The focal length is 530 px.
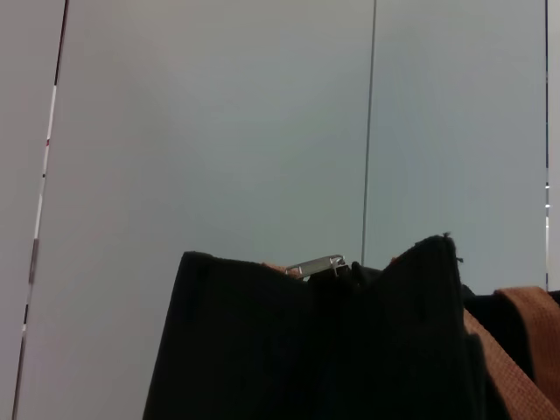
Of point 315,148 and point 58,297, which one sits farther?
point 315,148

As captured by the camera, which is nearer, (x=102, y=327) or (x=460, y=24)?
(x=102, y=327)

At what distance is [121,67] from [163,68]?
4.6cm

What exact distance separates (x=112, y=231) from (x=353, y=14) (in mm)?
429

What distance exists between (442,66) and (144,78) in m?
0.456

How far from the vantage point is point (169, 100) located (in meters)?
0.598

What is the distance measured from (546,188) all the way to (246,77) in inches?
22.58

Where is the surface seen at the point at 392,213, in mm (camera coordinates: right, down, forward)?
(165, 2, 745)

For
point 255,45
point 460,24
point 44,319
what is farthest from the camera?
point 460,24

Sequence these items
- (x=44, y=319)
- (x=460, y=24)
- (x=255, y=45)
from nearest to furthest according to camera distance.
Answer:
1. (x=44, y=319)
2. (x=255, y=45)
3. (x=460, y=24)

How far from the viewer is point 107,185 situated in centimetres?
56.6

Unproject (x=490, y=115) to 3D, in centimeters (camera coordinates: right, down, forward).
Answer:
(34.4, -15.4, 85.5)

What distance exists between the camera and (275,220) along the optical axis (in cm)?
65.6

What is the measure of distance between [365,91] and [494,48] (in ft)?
0.936

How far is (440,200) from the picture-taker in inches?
31.18

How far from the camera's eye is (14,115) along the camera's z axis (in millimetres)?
533

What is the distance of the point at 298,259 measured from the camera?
66.9 cm

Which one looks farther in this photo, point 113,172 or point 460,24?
point 460,24

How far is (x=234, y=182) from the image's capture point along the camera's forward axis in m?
0.632

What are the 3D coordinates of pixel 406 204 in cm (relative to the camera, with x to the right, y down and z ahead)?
(18.8, -1.2, 75.9)

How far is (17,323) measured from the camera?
1.725ft

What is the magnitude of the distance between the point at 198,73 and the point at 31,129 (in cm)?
18.9

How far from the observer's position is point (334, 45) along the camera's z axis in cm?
70.7
